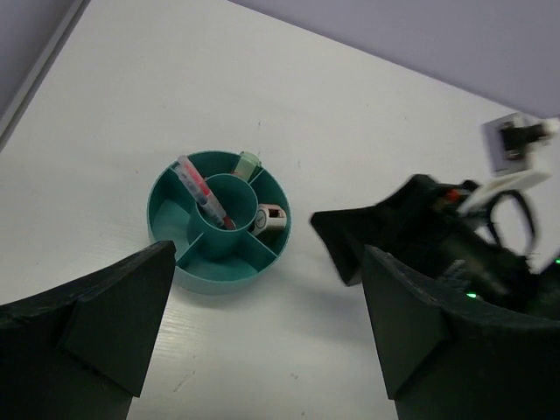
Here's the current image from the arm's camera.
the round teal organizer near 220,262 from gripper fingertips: 0.269m
